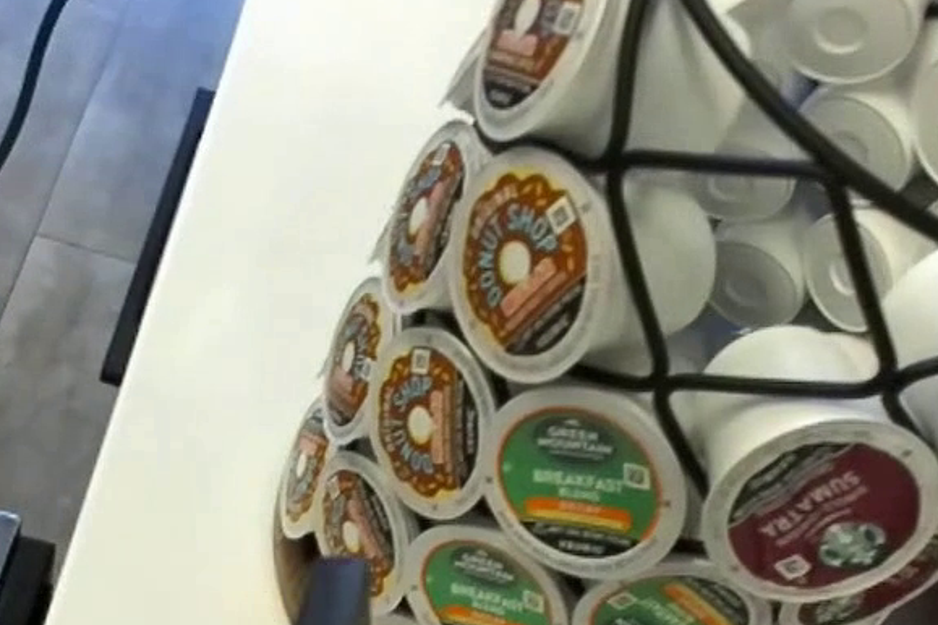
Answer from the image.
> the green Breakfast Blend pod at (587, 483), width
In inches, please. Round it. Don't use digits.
Two inches
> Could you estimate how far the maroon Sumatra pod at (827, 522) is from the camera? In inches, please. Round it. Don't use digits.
Ten inches
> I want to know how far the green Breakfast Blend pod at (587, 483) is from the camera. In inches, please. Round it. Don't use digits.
Eleven inches
